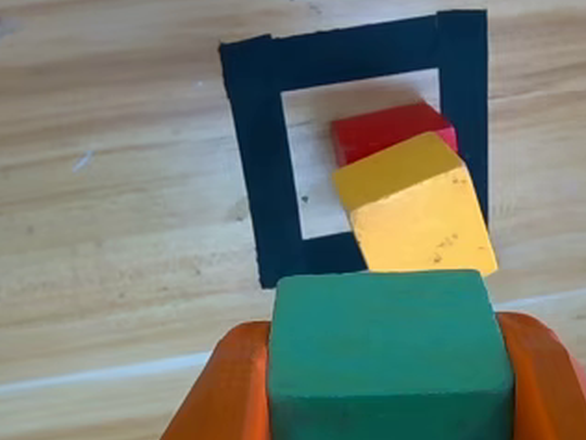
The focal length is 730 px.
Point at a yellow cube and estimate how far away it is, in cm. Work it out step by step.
Position in the image: (410, 205)
Edges: (358, 243), (475, 196)
Size in the image = sqrt((475 - 358)^2 + (243 - 196)^2) = 126 px
True size ≈ 3.9 cm
Depth = focal length * true size / size in the image = 730 * 3.9 / 126 = 22.6 cm
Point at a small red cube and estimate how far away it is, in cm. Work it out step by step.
Position in the image: (358, 136)
Edges: (332, 140), (451, 126)
Size in the image = sqrt((451 - 332)^2 + (140 - 126)^2) = 120 px
True size ≈ 4.5 cm
Depth = focal length * true size / size in the image = 730 * 4.5 / 120 = 27.4 cm
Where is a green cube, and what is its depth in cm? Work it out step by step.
Position in the image: (390, 372)
Edges: (270, 407), (513, 400)
Size in the image = sqrt((513 - 270)^2 + (407 - 400)^2) = 243 px
True size ≈ 4.0 cm
Depth = focal length * true size / size in the image = 730 * 4.0 / 243 = 12.0 cm
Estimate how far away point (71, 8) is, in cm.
25.7
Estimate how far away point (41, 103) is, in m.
0.270
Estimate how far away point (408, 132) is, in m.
0.257
